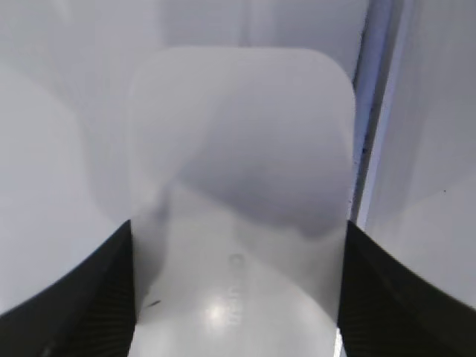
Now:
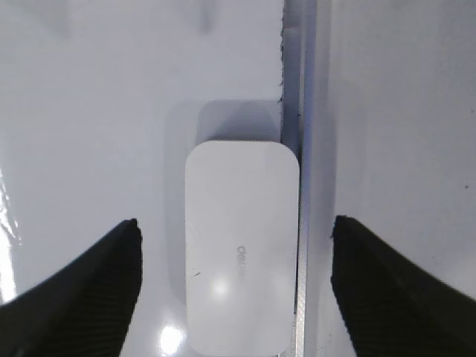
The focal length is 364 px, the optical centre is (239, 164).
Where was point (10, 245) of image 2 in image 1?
out of view
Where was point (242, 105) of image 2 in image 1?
out of view
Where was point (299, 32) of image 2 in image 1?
out of view
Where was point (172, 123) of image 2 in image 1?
out of view
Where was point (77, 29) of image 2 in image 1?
out of view
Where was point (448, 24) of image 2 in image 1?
out of view
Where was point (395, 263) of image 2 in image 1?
on the gripper
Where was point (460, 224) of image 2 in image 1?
out of view
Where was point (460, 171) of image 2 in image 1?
out of view
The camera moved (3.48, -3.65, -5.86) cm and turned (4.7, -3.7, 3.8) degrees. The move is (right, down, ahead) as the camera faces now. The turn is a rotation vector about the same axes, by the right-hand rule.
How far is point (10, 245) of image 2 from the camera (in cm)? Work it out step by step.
In image 1: out of view, so can't triangulate
Depth by eye ≈ 23.4 cm
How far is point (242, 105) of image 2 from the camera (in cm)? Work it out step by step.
In image 1: out of view, so can't triangulate
Depth by eye ≈ 21.5 cm
